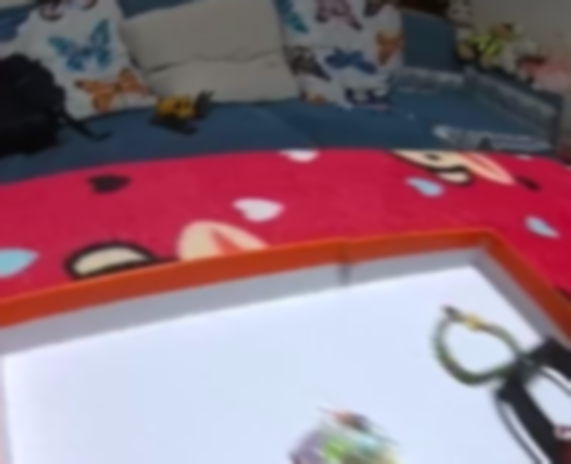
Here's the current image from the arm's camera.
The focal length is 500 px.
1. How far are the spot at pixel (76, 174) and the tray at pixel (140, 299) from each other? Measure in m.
0.19
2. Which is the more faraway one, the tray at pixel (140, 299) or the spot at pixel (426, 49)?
spot at pixel (426, 49)
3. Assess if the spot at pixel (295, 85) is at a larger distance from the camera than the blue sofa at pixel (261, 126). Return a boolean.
true
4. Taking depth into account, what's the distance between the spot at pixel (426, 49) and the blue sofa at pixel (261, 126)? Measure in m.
1.17
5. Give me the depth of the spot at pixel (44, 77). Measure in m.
1.23
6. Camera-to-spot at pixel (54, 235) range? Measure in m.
0.29
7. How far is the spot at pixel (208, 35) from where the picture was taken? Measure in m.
1.62
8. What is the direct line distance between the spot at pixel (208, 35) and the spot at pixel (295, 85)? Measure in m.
0.36
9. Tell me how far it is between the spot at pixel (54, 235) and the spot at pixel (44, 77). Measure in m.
1.17
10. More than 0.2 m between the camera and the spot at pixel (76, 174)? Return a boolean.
true
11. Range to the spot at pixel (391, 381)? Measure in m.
0.22
